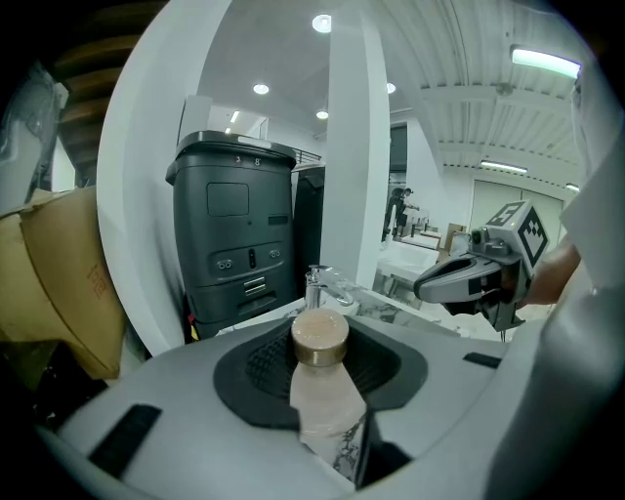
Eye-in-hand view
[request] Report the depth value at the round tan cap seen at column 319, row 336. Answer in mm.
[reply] 75 millimeters
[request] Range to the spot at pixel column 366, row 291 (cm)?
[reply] 49.4 centimeters
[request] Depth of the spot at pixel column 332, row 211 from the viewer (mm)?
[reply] 694 millimeters
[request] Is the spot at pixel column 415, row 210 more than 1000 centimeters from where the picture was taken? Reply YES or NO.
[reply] NO
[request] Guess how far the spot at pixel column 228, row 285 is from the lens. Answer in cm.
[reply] 56.0 centimeters
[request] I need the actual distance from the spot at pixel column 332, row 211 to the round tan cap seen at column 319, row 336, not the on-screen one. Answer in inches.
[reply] 26.1 inches
